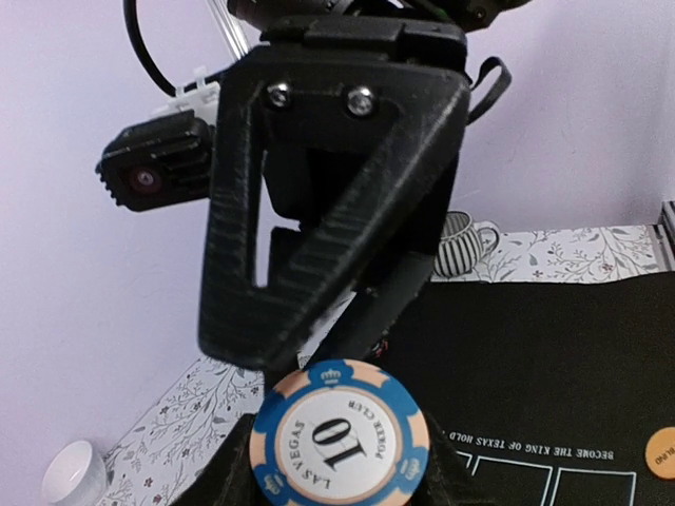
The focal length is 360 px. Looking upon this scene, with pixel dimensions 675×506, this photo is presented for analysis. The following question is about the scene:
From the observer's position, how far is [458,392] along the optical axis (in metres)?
0.35

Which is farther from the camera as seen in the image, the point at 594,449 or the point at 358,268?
the point at 594,449

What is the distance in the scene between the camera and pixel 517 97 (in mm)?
489

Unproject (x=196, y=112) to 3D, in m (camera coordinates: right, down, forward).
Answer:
(-0.056, -0.056, 0.132)

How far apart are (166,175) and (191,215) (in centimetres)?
52.6

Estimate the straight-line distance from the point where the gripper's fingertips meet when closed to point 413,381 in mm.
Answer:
326

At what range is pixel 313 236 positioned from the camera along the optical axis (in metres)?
0.06

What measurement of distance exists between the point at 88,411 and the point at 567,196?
870mm

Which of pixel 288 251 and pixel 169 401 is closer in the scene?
pixel 288 251

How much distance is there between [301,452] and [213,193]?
5.7 centimetres

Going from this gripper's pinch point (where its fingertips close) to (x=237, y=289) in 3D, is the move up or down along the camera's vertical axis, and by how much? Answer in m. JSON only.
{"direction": "up", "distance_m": 0.045}

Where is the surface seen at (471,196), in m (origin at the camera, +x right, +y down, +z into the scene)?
(0.256, -0.098, 0.636)

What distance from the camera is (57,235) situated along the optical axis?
0.43 meters

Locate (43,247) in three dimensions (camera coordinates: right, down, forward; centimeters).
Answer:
(-43.5, -0.3, 41.6)

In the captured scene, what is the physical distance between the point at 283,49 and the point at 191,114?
0.06m

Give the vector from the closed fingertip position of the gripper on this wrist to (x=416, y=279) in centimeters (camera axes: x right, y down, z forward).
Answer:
(2.9, -4.1, 3.5)

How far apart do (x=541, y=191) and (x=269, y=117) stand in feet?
1.98

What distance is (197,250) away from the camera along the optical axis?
2.065 feet

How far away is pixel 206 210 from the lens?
0.65 metres

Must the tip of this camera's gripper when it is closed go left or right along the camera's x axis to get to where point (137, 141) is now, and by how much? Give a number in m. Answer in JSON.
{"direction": "left", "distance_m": 0.078}

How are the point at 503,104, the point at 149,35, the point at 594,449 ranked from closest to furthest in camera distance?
the point at 594,449 → the point at 503,104 → the point at 149,35

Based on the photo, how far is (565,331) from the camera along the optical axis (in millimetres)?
345

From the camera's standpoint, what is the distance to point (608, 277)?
1.235 ft

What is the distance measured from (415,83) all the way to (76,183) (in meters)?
0.58

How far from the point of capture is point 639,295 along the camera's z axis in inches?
12.69

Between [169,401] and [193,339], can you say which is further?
[193,339]

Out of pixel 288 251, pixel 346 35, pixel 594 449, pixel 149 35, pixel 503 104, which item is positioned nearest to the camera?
pixel 346 35
